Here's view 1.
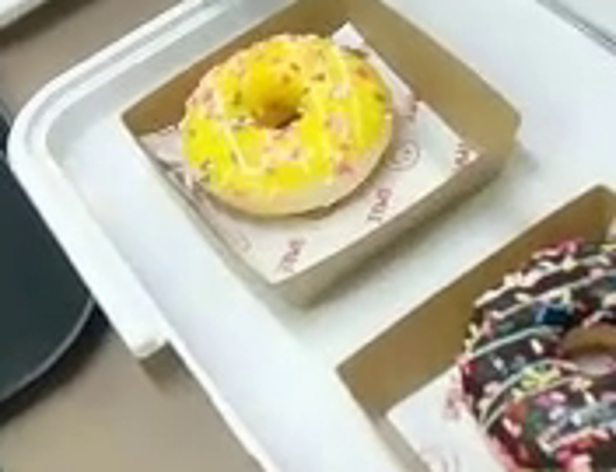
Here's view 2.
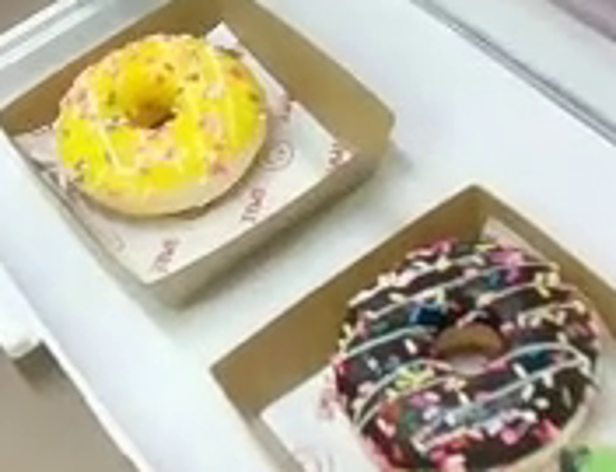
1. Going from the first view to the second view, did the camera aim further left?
no
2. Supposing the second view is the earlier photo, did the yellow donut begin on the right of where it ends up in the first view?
no
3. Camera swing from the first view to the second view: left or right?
right
